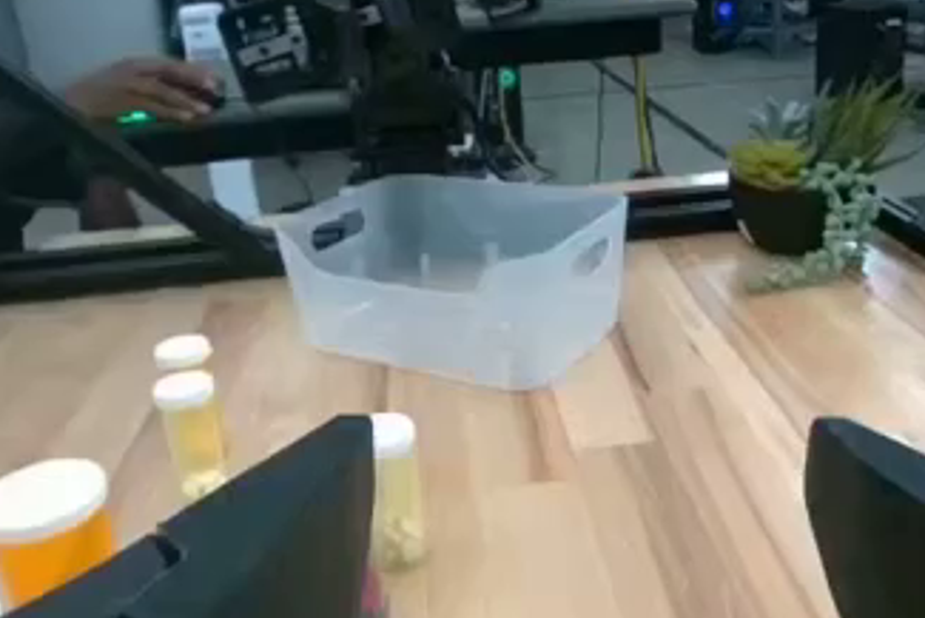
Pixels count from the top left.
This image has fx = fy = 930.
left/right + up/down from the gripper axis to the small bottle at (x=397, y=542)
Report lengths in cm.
6.0 cm to the left and 17.7 cm down.
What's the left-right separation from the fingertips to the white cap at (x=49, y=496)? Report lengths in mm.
184 mm to the left.
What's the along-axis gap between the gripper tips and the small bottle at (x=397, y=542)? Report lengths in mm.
Around 230 mm.
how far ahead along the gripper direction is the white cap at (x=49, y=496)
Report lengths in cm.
Around 19.8 cm.
